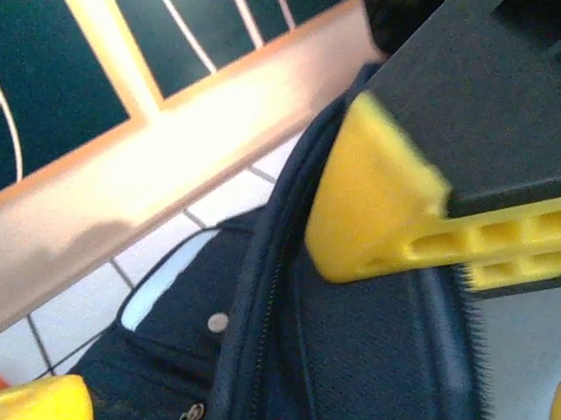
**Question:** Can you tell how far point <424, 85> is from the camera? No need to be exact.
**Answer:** 10 cm.

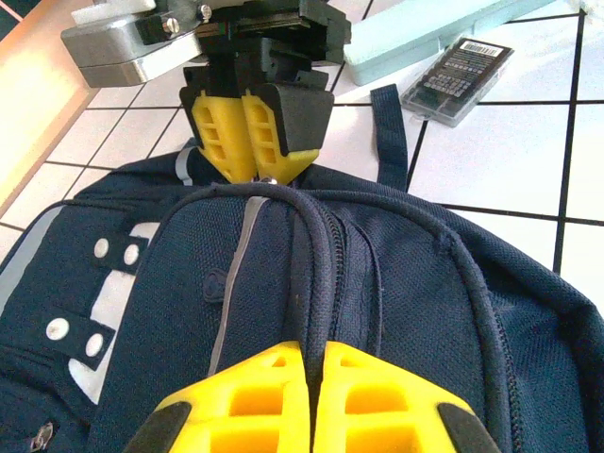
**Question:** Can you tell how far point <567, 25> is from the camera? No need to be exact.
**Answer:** 31 cm.

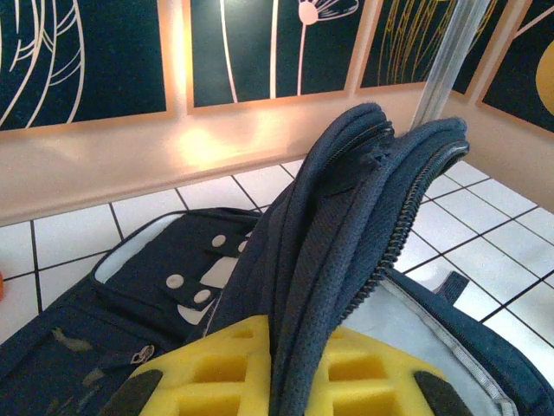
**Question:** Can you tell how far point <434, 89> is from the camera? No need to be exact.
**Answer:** 79 cm.

